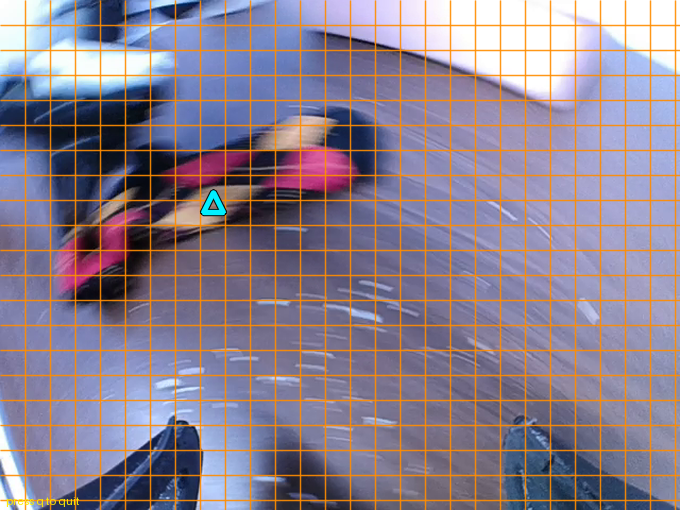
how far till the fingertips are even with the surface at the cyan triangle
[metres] 0.122 m forward.
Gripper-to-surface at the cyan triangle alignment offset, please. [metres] The move is 0.075 m left and 0.036 m up.
